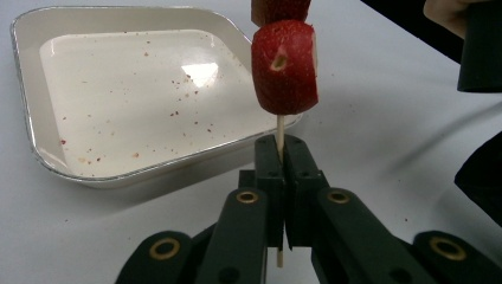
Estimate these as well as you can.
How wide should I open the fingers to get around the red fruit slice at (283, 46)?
approximately 0.019 m
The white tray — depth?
approximately 0.164 m
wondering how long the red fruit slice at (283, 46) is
approximately 0.028 m
